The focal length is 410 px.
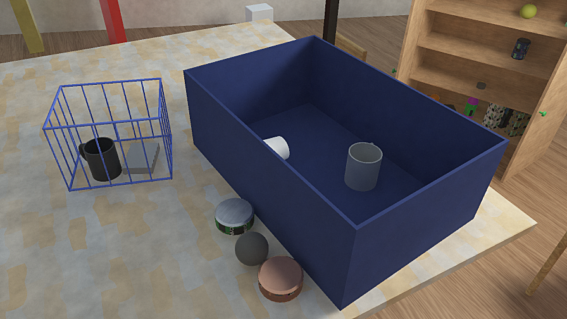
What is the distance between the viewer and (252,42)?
1.640 metres

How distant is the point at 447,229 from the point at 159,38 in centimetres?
132.0

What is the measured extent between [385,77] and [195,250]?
23.25 inches

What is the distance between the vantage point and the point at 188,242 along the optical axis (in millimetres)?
855

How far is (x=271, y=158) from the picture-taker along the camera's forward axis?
75.3cm

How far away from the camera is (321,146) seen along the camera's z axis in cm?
111.6

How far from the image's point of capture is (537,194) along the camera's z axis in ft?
7.228

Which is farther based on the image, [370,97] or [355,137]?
[355,137]

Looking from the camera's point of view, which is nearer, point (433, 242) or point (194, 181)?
point (433, 242)

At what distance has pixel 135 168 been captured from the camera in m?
1.004

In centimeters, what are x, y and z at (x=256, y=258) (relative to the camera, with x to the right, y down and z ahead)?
(-5.1, 18.7, 77.6)

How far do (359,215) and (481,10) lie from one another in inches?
80.76

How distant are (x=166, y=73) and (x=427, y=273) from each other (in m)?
1.064

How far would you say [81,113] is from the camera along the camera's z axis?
3.998 ft

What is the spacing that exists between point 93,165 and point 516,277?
5.748 ft

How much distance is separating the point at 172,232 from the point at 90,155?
0.272 m

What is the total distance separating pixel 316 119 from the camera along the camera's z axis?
1.218 meters

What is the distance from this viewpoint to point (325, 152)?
3.599ft

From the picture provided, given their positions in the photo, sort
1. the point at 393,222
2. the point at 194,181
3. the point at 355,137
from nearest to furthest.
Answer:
1. the point at 393,222
2. the point at 194,181
3. the point at 355,137

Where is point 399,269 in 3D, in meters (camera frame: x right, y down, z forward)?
(0.230, 0.217, 0.812)

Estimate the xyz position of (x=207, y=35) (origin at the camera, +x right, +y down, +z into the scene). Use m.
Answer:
(-0.313, -0.511, 1.688)

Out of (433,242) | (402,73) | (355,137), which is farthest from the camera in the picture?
(402,73)

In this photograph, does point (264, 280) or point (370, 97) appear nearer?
point (264, 280)
